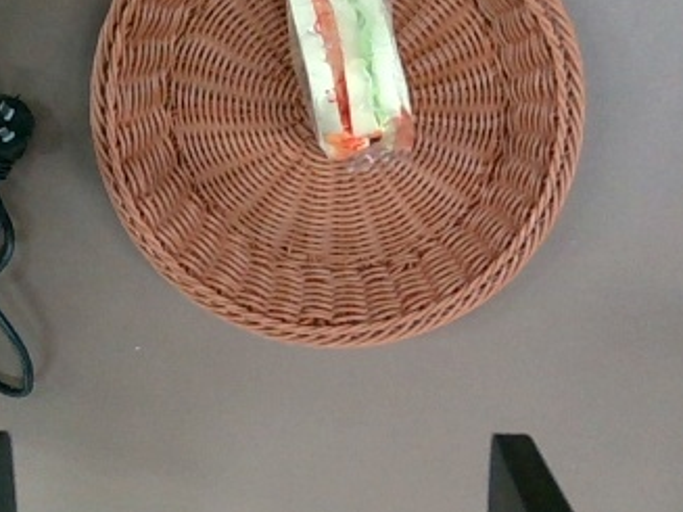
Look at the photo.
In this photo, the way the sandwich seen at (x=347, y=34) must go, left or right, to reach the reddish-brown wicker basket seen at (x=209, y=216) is left.
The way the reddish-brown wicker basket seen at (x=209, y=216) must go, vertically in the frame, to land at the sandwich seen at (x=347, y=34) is up.
